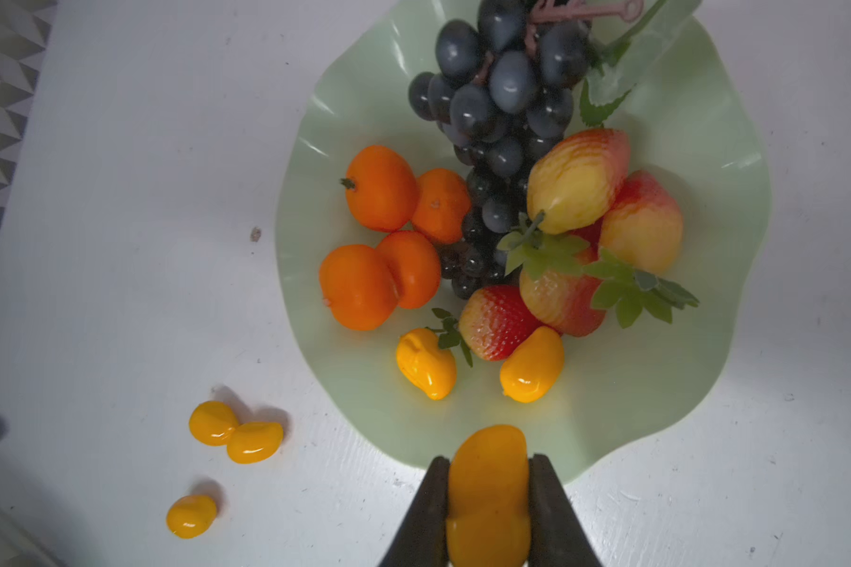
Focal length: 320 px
Query: Does the pale green fruit bowl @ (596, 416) appear on the left or right relative to the tool tip?
1. right 2. left
Result: 1
Query: If the gripper moves 60mm in the direction it points, is it still short of the pale green fruit bowl, or not?
1. No 2. Yes
Result: 1
